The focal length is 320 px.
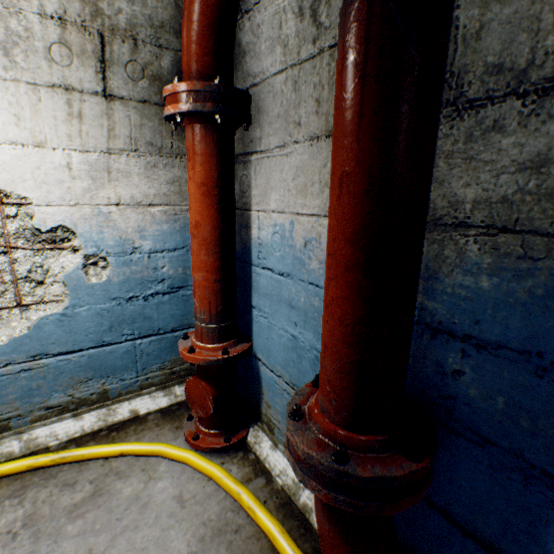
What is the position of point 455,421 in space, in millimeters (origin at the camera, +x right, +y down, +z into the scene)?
(588, 475, 1042)

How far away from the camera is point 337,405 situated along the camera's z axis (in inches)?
38.0

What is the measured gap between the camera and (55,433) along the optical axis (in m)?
2.20

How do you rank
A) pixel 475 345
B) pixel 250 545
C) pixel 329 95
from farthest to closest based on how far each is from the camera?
1. pixel 250 545
2. pixel 329 95
3. pixel 475 345

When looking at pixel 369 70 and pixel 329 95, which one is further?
pixel 329 95

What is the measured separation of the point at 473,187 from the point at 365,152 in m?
0.38

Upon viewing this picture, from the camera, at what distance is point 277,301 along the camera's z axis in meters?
1.85

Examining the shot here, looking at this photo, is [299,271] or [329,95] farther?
[299,271]

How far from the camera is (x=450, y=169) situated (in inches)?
37.6

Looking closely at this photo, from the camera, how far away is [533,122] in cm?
78

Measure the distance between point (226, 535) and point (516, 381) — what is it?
5.16 ft

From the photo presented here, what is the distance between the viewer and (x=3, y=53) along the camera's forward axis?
5.53 feet

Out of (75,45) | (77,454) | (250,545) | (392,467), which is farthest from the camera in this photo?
(77,454)

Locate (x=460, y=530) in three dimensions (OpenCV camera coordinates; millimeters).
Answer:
(623, 861, 1076)

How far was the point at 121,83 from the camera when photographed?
2.00m

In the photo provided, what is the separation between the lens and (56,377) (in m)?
2.18

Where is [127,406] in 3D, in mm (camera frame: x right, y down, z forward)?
(-1135, 985, 2453)

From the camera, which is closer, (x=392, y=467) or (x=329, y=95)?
(x=392, y=467)

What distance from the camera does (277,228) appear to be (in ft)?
5.76

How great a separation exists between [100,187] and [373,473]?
85.7 inches

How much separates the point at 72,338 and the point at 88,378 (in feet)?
1.07

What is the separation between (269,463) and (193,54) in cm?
238

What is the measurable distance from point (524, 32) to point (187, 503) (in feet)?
7.89
